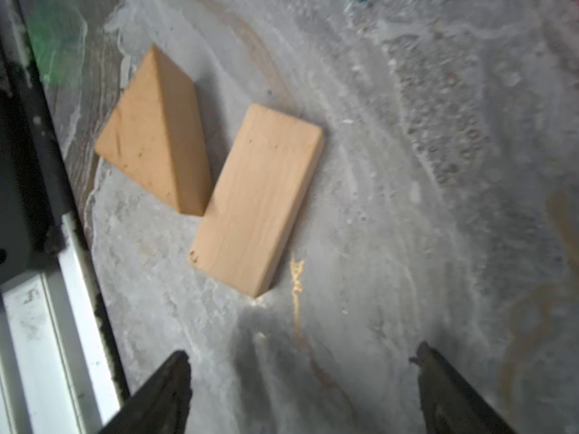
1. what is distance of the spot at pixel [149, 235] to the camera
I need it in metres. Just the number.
0.135
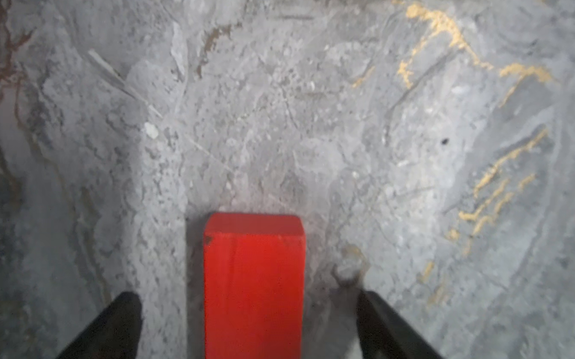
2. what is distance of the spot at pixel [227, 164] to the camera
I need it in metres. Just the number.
0.092
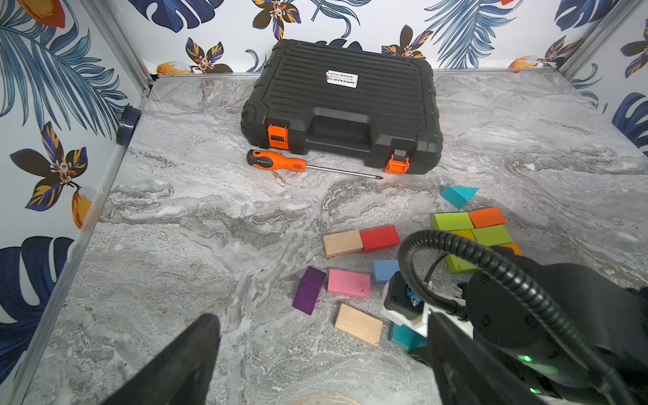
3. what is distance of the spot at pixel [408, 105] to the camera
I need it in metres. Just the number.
0.449
